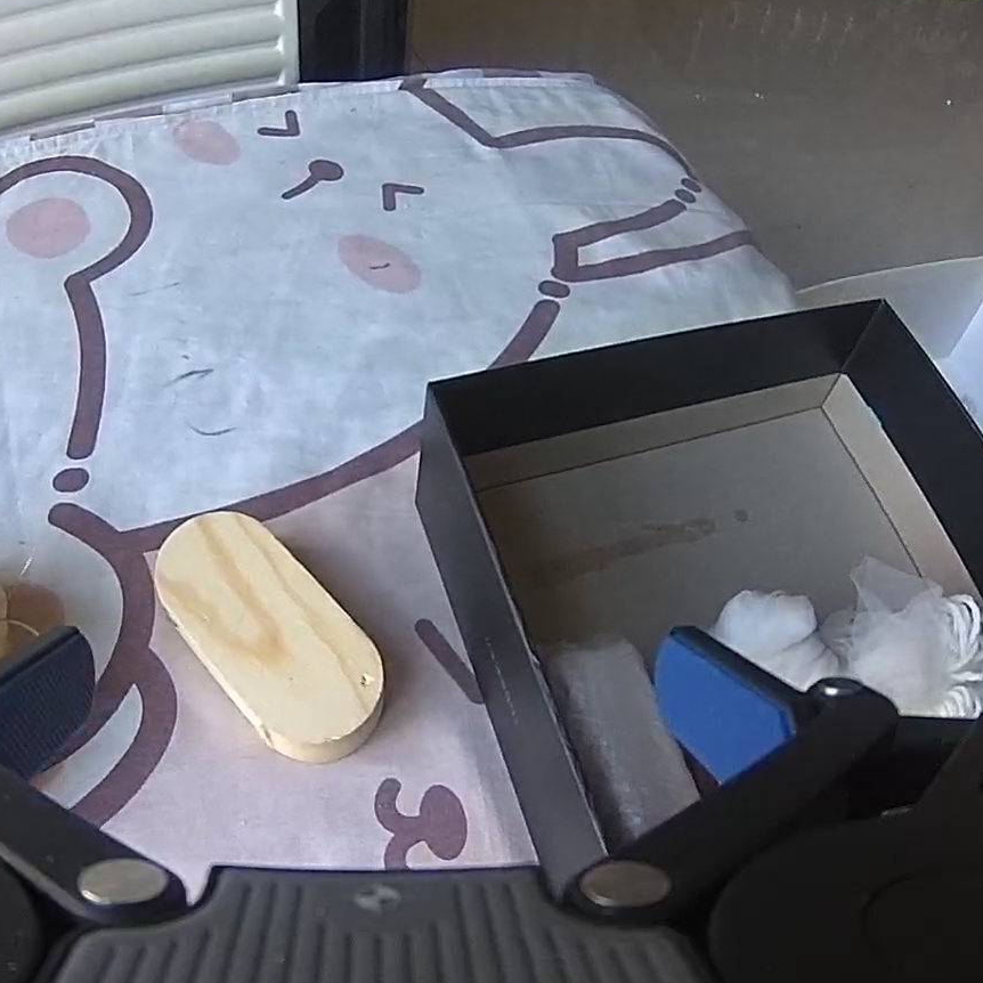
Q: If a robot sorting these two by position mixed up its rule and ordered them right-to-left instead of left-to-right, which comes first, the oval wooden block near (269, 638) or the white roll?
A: The white roll
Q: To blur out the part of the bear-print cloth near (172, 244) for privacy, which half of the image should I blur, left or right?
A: Left
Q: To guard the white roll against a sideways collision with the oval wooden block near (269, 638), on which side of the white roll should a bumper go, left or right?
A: Left
